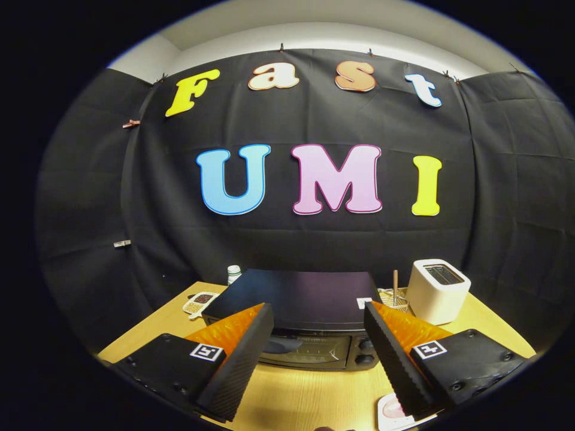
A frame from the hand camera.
[request] Estimate how far from the lens the wooden stick at (395, 292) is. Answer in a sentence.
[reply] The wooden stick at (395, 292) sits about 0.476 m away.
[request] How far is the white pop-up toaster at (439, 290) away from the point at (194, 160)? Tell me briefly.
[reply] Approximately 1.066 m.
[request] What is the depth separation between the black toaster oven at (297, 299) and the white divided dish at (199, 302), the farther of the two? Answer in a sentence.
[reply] It's 0.243 m deeper.
[request] Let me know the depth of the white pop-up toaster at (439, 290). Answer in a sentence.
[reply] The camera is 0.333 m from the white pop-up toaster at (439, 290).
[request] Depth estimate for the point at (464, 272), please. Answer in a sentence.
[reply] The camera is 0.709 m from the point at (464, 272).
